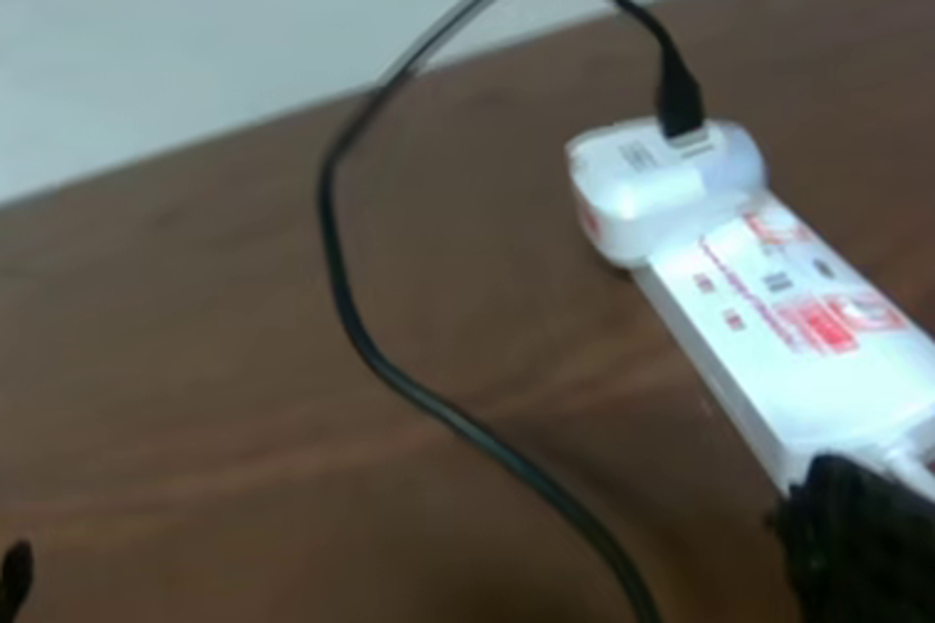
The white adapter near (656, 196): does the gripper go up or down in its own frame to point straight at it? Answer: Down
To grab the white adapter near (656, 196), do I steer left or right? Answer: Right
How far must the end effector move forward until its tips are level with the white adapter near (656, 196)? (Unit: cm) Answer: Approximately 21.6 cm
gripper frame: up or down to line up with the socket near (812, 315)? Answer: Down
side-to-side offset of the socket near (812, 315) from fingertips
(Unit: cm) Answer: Right by 15.1 cm
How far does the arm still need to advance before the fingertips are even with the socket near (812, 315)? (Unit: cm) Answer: Approximately 16.8 cm
